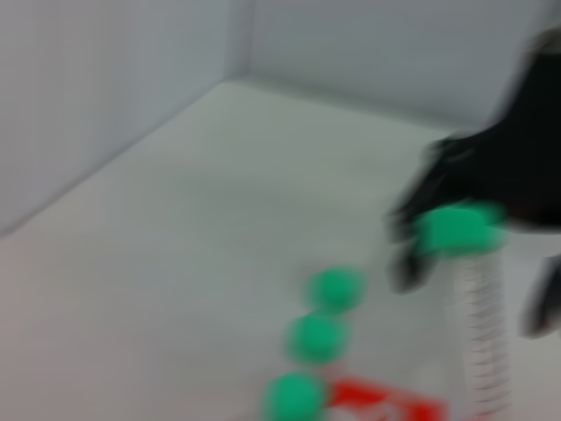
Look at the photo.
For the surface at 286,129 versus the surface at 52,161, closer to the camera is the surface at 52,161.
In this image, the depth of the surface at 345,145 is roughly 73.8 centimetres.
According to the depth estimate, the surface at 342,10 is 80.7 centimetres from the camera.
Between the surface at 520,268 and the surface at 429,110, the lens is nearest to the surface at 520,268.
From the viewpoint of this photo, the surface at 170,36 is 68.7 centimetres away.
